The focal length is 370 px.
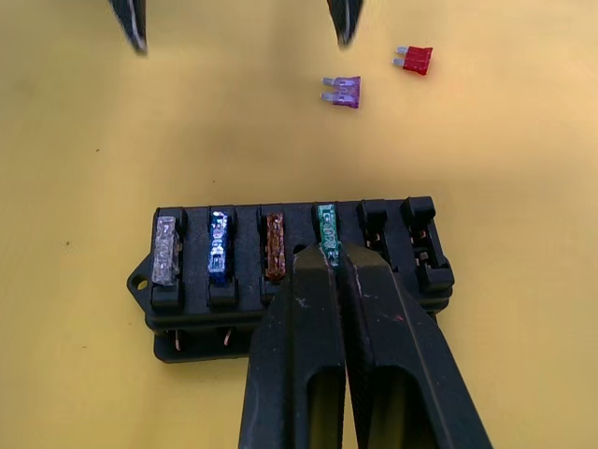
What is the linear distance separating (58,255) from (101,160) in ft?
0.139

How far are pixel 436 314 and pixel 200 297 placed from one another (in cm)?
8.8

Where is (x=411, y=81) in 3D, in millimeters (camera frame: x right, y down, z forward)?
(59, -73, 190)

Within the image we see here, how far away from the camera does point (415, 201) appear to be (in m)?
0.122

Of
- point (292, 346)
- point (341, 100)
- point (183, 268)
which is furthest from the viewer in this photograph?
point (341, 100)

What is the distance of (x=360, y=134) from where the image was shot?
0.562 feet

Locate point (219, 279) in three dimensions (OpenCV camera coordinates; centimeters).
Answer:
(-2.3, 1.7, 10.7)

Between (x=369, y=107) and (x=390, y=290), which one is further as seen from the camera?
(x=369, y=107)

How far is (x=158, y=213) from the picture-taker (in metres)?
0.114

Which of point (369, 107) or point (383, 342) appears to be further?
point (369, 107)

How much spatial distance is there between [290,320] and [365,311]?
0.014 meters

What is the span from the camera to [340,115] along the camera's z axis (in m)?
0.175

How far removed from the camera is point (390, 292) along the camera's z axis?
69mm

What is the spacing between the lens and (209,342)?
0.117 m

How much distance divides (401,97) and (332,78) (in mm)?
37

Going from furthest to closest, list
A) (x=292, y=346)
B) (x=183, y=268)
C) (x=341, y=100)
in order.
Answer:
(x=341, y=100)
(x=183, y=268)
(x=292, y=346)

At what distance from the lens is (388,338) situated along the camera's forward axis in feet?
0.200

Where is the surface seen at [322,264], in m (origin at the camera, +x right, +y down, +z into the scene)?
(0.005, 0.009, 0.079)

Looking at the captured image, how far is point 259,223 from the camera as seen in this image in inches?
4.70

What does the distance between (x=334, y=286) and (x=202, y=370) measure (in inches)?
2.93

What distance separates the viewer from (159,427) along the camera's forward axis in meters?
0.112

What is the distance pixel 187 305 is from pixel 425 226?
0.081 m
